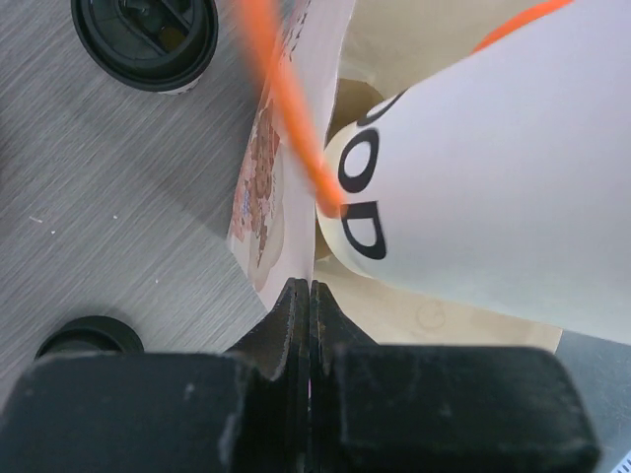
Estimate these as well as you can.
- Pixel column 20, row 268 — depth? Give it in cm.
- ~35.4 cm
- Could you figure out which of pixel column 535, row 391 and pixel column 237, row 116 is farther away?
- pixel column 237, row 116
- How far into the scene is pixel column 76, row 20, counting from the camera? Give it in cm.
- ~23.6 cm
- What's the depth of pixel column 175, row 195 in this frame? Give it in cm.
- ~37.5 cm
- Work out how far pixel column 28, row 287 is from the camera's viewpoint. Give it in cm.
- ~35.9 cm
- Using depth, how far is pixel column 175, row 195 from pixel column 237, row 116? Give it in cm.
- ~9.7 cm
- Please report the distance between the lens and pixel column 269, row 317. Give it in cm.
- ~10.2 cm
